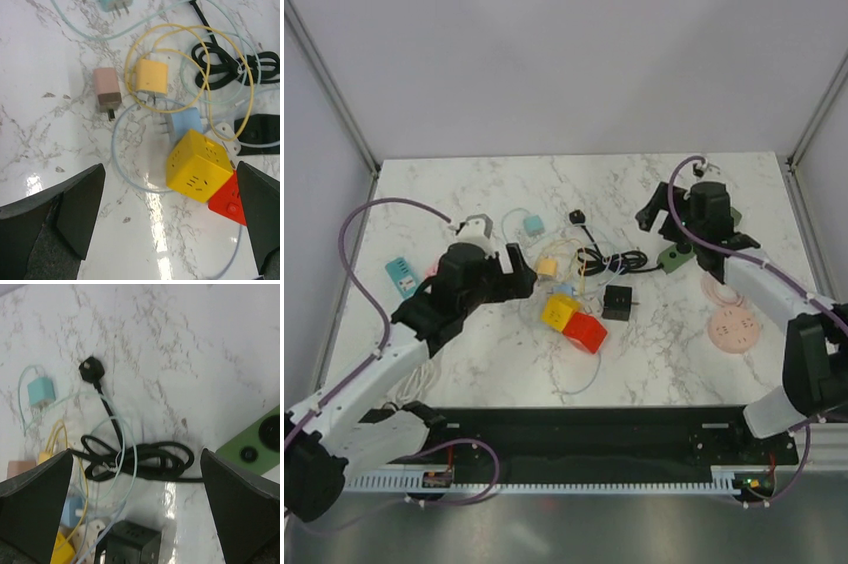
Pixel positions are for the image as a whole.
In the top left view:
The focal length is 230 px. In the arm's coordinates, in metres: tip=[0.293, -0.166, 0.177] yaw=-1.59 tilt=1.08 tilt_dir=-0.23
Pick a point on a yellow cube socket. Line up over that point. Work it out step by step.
Yellow cube socket: pixel (197, 167)
Going straight down, the gripper lands at: (127, 173)
Gap right in the picture: about 0.068 m
Gap up in the picture: about 0.006 m
Picture right, in the arm's axes = (cos(yaw), sin(yaw)) = (cos(-1.59), sin(-1.59)) = (-0.019, -1.000)
Picture up, in the arm's axes = (-sin(yaw), cos(yaw)) = (1.000, -0.019)
Move = gap right * picture right + gap up * picture up = 0.068 * (-0.019, -1.000) + 0.006 * (1.000, -0.019) = (0.005, -0.068) m
Goal = tip + move = (0.293, -0.166) + (0.005, -0.068) = (0.298, -0.234) m
Length of the move = sqrt(0.005^2 + (-0.068)^2) = 0.068 m
Already lined up (within 0.02 m)? 0.068 >= 0.02, so no
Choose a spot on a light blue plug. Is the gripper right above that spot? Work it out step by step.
Light blue plug: pixel (184, 123)
Going straight down, the gripper lands at: (127, 173)
Gap right in the picture: about 0.071 m
Gap up in the picture: about 0.066 m
Picture right, in the arm's axes = (cos(yaw), sin(yaw)) = (cos(-1.59), sin(-1.59)) = (-0.019, -1.000)
Picture up, in the arm's axes = (-sin(yaw), cos(yaw)) = (1.000, -0.019)
Move = gap right * picture right + gap up * picture up = 0.071 * (-0.019, -1.000) + 0.066 * (1.000, -0.019) = (0.065, -0.072) m
Goal = tip + move = (0.293, -0.166) + (0.065, -0.072) = (0.358, -0.238) m
Length of the move = sqrt(0.065^2 + (-0.072)^2) = 0.097 m
Lined up (within 0.02 m)? 0.097 >= 0.02, so no
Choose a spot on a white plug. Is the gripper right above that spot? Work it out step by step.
White plug: pixel (234, 146)
Going straight down, the gripper lands at: (127, 173)
Gap right in the picture: about 0.160 m
Gap up in the picture: about 0.042 m
Picture right, in the arm's axes = (cos(yaw), sin(yaw)) = (cos(-1.59), sin(-1.59)) = (-0.019, -1.000)
Picture up, in the arm's axes = (-sin(yaw), cos(yaw)) = (1.000, -0.019)
Move = gap right * picture right + gap up * picture up = 0.160 * (-0.019, -1.000) + 0.042 * (1.000, -0.019) = (0.039, -0.161) m
Goal = tip + move = (0.293, -0.166) + (0.039, -0.161) = (0.332, -0.327) m
Length of the move = sqrt(0.039^2 + (-0.161)^2) = 0.166 m
Lined up (within 0.02 m)? 0.166 >= 0.02, so no
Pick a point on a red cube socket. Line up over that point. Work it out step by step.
Red cube socket: pixel (231, 202)
Going straight down, the gripper lands at: (127, 173)
Gap right in the picture: about 0.119 m
Gap up in the picture: about -0.037 m
Picture right, in the arm's axes = (cos(yaw), sin(yaw)) = (cos(-1.59), sin(-1.59)) = (-0.019, -1.000)
Picture up, in the arm's axes = (-sin(yaw), cos(yaw)) = (1.000, -0.019)
Move = gap right * picture right + gap up * picture up = 0.119 * (-0.019, -1.000) + (-0.037) * (1.000, -0.019) = (-0.039, -0.118) m
Goal = tip + move = (0.293, -0.166) + (-0.039, -0.118) = (0.254, -0.284) m
Length of the move = sqrt((-0.039)^2 + (-0.118)^2) = 0.124 m
Already lined up (within 0.02 m)? 0.124 >= 0.02, so no
